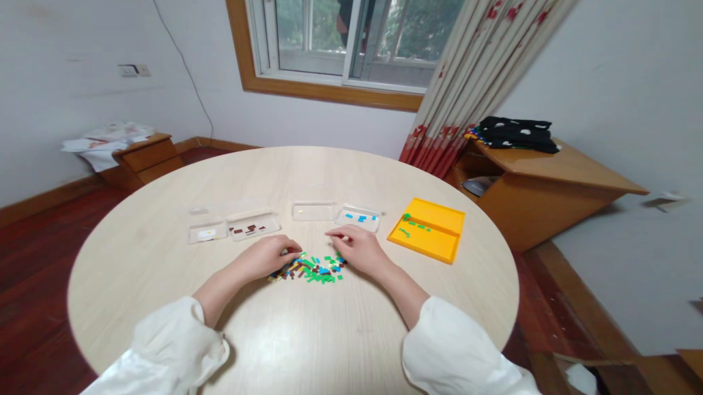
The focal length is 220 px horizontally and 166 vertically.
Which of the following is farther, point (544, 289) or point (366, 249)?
point (544, 289)

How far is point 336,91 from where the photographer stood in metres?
1.61

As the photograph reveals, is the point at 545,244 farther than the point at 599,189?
Yes

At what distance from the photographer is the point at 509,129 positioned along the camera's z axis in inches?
52.91

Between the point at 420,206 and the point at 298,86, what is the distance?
1623 mm

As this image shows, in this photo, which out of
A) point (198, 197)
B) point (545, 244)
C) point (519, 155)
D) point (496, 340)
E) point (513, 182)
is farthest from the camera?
point (545, 244)

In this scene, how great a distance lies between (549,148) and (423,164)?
0.71m

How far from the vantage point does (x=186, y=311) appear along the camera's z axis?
0.21 m

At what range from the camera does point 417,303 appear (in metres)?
0.30

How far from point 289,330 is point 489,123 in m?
1.59

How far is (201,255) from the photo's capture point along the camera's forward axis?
35.8 centimetres

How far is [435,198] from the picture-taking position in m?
0.60

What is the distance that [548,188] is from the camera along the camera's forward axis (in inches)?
43.32

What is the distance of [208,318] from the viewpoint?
0.757 feet

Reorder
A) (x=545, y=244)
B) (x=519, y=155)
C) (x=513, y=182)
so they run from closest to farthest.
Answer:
(x=513, y=182)
(x=519, y=155)
(x=545, y=244)

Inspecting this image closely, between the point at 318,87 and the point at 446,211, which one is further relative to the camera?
the point at 318,87

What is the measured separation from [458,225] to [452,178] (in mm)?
1547

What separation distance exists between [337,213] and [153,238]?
1.168 ft

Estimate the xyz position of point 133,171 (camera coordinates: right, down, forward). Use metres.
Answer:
(-1.369, -0.215, 1.239)

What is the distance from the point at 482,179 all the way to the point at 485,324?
142.7 centimetres

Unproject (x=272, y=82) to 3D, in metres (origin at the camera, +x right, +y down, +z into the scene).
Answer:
(-0.593, -1.126, 1.588)

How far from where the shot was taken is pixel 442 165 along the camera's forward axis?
1854mm

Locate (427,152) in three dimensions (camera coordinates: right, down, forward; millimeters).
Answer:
(560, -453, 1729)
